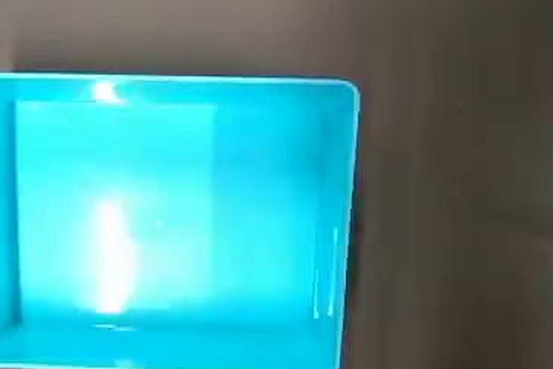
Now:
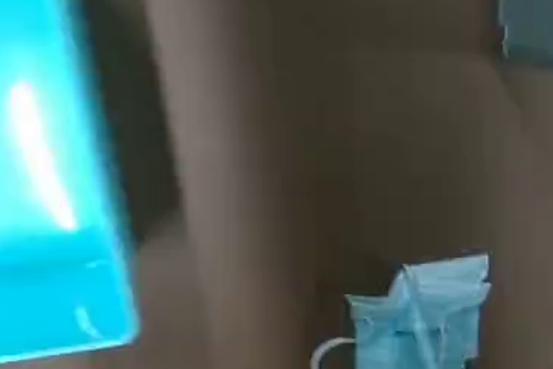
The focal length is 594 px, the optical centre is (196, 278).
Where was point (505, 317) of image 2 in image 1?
out of view
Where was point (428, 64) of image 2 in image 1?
[536, 243]
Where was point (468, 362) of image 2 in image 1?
out of view
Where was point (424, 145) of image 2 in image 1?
[527, 296]
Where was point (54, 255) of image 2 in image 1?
[254, 324]
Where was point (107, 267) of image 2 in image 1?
[294, 338]
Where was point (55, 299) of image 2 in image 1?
[265, 349]
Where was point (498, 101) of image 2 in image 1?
out of view
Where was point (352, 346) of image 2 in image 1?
out of view
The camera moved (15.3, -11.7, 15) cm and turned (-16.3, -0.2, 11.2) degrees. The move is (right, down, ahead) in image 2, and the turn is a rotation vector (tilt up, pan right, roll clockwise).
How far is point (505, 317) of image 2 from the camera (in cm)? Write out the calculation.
Same point in image 1: out of view, so can't triangulate
Estimated depth: about 45.8 cm
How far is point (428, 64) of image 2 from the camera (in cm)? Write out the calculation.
Same point in image 1: (536, 243)
Lens distortion: small
Without the rotation = (536, 243) rotated by (16.3, 0.2, -11.2) degrees = (534, -7)
Parallax in x = 534 - 428 = 106 px
Pixels from centre = 534 - 196 = 338 px
Depth = (focal length * move right - pixels from centre * move ahead) / parallax = (594 * 15.3 - 338 * 15) / 106 = (9088.2 - 5070) / 106 = 4018.2 / 106 = 37.9 cm
